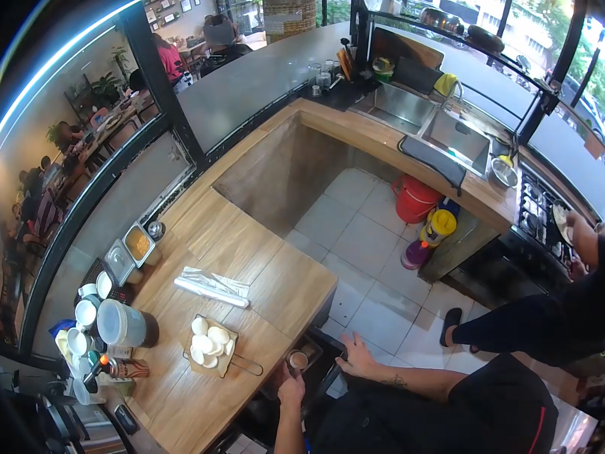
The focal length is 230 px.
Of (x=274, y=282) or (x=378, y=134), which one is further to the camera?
(x=378, y=134)

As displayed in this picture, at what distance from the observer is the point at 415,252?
140.6cm

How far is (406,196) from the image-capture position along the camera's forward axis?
149.2cm

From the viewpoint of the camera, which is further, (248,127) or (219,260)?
(248,127)

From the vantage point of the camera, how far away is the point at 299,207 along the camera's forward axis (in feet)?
5.497

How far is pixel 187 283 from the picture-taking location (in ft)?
2.161

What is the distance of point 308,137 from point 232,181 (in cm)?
56.8

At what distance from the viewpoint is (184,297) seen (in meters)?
0.675

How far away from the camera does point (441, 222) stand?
1.231 meters

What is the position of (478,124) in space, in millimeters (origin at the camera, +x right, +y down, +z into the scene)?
(1033, -626, 991)

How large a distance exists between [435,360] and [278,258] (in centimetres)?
135.9

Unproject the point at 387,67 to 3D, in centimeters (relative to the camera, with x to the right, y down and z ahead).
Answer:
(50.0, -98.5, 111.4)

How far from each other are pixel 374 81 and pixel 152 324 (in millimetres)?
1650

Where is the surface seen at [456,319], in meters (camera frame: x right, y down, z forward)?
(1.088, 0.665, 1.303)

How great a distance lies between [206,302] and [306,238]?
43.31 inches

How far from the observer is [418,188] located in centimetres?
135.3

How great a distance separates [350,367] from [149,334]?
2.178 feet

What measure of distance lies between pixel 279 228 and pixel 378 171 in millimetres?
975

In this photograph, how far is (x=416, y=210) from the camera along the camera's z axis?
4.948ft

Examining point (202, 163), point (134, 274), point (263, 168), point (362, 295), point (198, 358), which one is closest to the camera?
point (198, 358)

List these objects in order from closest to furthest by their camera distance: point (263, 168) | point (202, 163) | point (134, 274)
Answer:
1. point (134, 274)
2. point (202, 163)
3. point (263, 168)

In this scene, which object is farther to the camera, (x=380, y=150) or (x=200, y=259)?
(x=380, y=150)

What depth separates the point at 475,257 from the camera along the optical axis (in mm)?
1156
